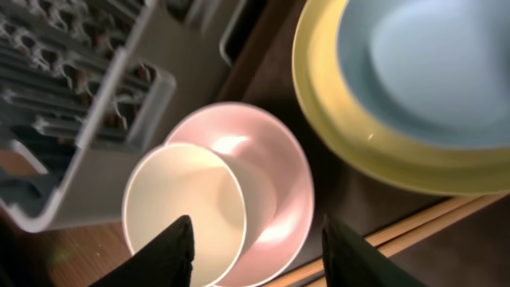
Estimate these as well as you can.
Input: To get the tool pointing straight at the light blue bowl seen at [424, 48], which way do I go and by how much?
1) left by 116mm, then down by 57mm
2) left by 116mm, then up by 57mm
3) right by 116mm, then down by 57mm
4) right by 116mm, then up by 57mm
Output: 4)
Input: To get the tool pointing straight at the pale pinkish-white bowl seen at [231, 127], which way do I go and by how much?
Output: Left by 17mm, then up by 0mm.
Input: Find: distance between gripper tips and the yellow plate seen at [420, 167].
1) 268mm
2) 130mm
Output: 2)
Input: What's the depth to the pale pinkish-white bowl seen at [231, 127]?
1) 195mm
2) 105mm
3) 57mm
4) 31mm
Output: 1)
Input: Along the gripper's forward direction, how far do the fingertips have left to the light blue bowl seen at [424, 48]?
1) 77mm
2) 114mm
Output: 2)
